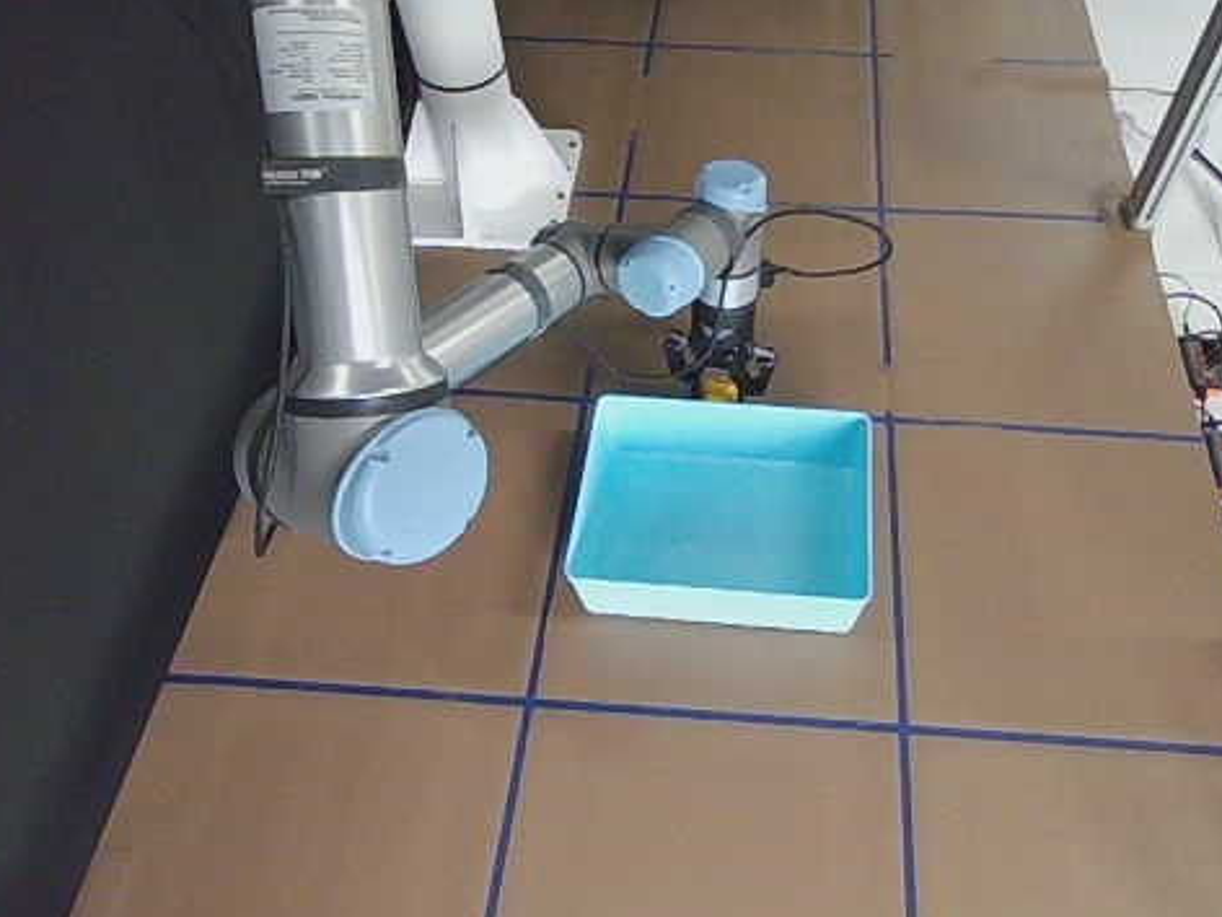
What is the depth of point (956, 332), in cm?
133.0
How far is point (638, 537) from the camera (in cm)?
113.2
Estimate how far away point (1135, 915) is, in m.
0.907
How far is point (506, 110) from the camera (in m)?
1.337
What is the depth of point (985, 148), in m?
1.557
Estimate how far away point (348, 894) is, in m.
0.914
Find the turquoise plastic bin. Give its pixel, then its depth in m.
(736, 514), 1.149 m
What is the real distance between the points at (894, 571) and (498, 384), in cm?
56.6
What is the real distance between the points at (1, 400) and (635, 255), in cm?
59.9
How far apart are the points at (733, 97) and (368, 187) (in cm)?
111.2
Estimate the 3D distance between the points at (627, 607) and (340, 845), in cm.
36.7
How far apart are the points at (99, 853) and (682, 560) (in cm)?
64.9
